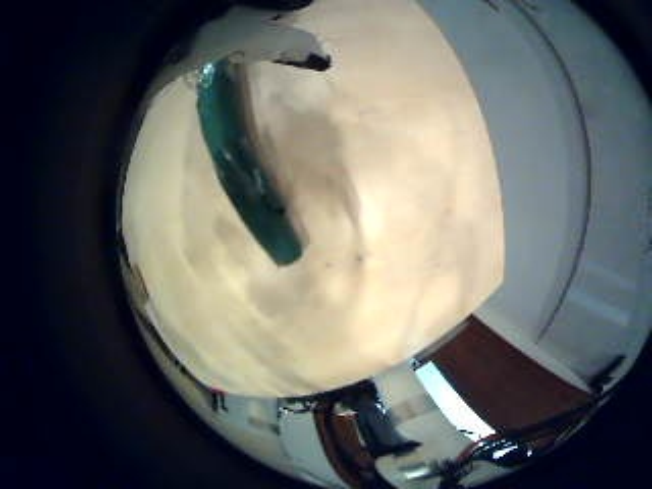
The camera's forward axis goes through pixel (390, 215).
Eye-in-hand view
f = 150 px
In this image, the depth of the point at (296, 176) is roughly 13.1 centimeters.
The camera is separated from the point at (392, 98) by 15.1 centimeters.
The distance between the lens and the point at (412, 278) is 19.7 centimeters.
For the point at (428, 117) versus the point at (453, 347), closer to the camera is the point at (428, 117).
In camera coordinates, the point at (259, 259) has a depth of 12.6 centimeters.
The 3D distance between the point at (504, 306) and the point at (392, 98) comes to 139.8 centimeters.
